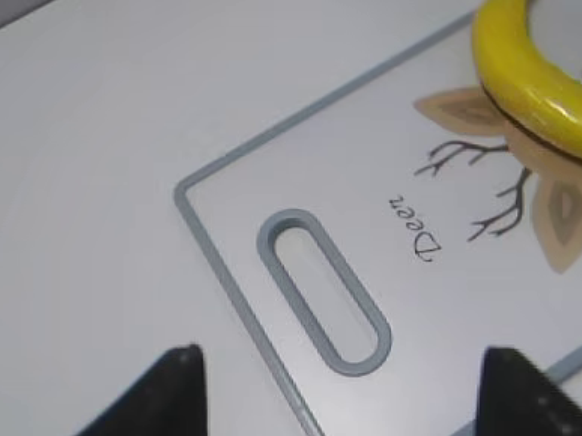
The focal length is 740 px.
In the tool frame, the grey-rimmed board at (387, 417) is offset from the fingertips by 2.8 centimetres to the right, 16.3 centimetres down and 21.8 centimetres forward.
